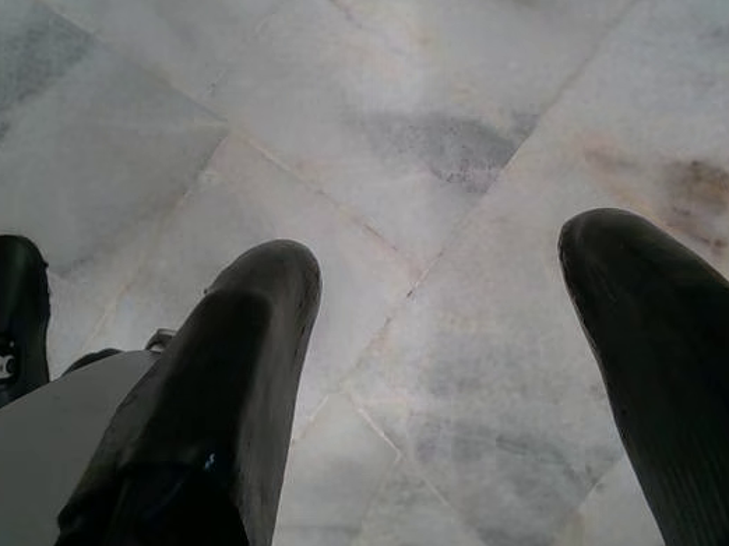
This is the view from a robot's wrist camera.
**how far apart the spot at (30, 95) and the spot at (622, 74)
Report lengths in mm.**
680 mm or so.

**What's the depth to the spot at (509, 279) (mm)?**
Maybe 664 mm.

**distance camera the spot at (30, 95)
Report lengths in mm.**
Close to 611 mm.

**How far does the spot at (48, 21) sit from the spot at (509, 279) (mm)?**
595 mm or so.

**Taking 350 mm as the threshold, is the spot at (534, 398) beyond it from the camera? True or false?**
True.

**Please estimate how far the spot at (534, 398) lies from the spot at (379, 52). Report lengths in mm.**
443 mm

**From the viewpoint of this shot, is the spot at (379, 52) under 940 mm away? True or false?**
True.

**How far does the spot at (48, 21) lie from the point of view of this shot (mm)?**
Around 607 mm.

